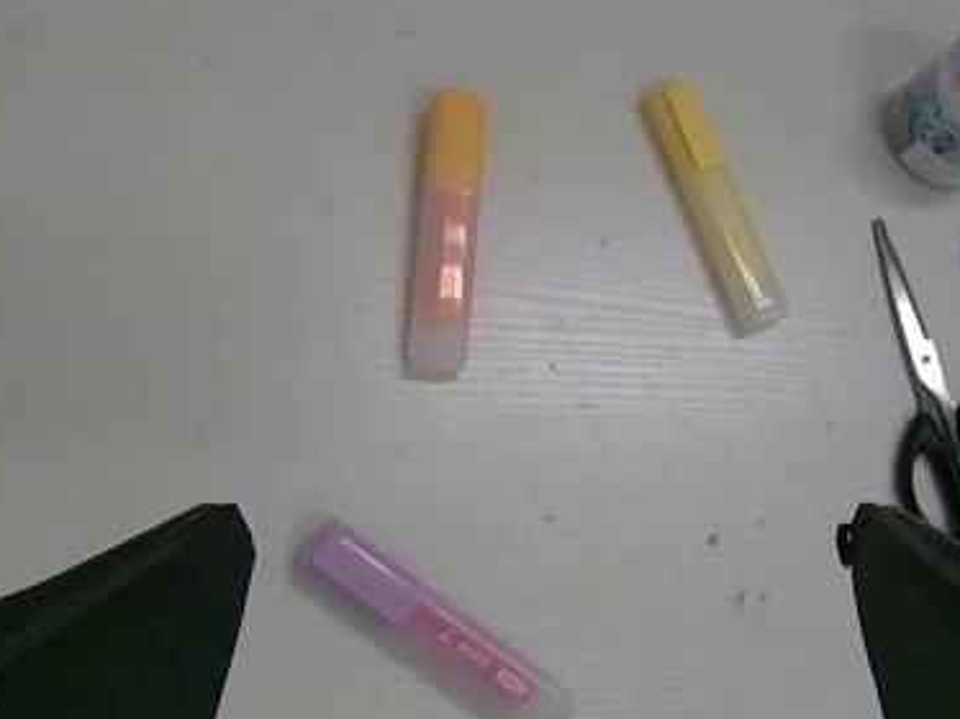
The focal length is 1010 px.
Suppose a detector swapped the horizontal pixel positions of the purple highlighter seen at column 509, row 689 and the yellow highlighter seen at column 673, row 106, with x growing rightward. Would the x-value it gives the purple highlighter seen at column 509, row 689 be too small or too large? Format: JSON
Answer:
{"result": "too large"}
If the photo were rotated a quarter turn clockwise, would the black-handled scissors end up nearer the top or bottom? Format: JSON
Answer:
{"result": "bottom"}
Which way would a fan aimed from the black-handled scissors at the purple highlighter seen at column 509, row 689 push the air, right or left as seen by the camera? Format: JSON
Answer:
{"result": "left"}
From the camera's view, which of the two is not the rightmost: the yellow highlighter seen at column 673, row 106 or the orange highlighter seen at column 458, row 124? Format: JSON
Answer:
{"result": "the orange highlighter"}
